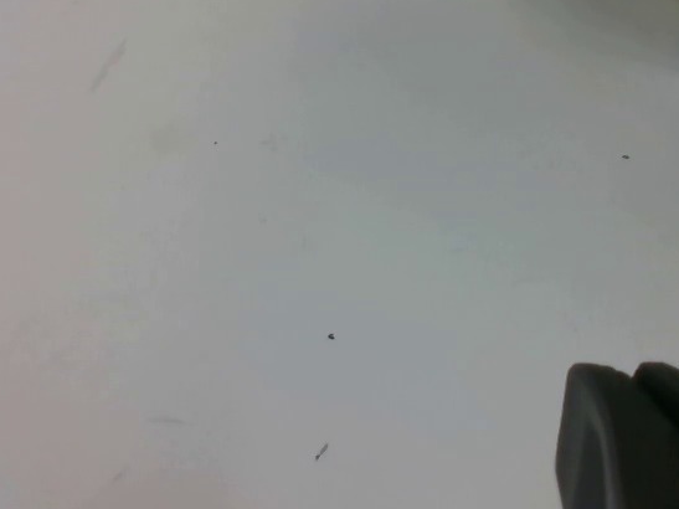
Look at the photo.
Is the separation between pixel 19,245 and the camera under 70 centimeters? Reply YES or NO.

YES.

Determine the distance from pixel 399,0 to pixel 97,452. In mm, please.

Around 269 millimeters.

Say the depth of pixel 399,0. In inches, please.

Depth: 15.9 inches.

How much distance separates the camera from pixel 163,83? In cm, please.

About 38.2 centimeters from the camera.

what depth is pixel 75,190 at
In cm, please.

35.4 centimeters, roughly.

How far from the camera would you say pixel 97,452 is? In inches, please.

The camera is 11.7 inches from pixel 97,452.

